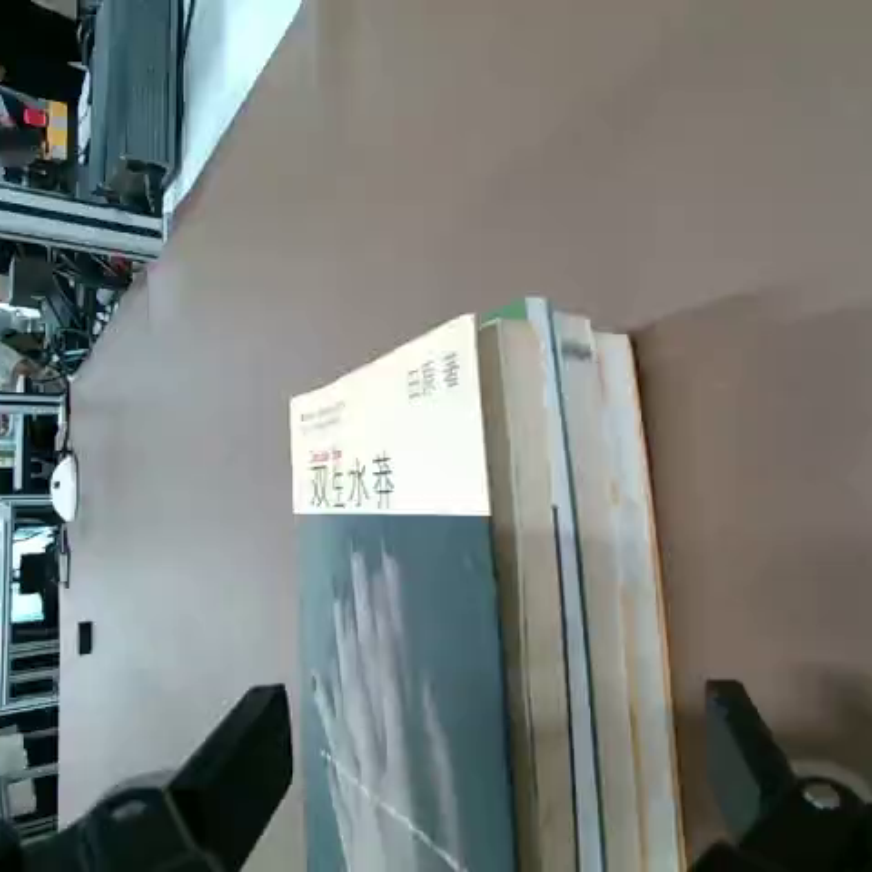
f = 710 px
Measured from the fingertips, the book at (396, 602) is 3 inches away.
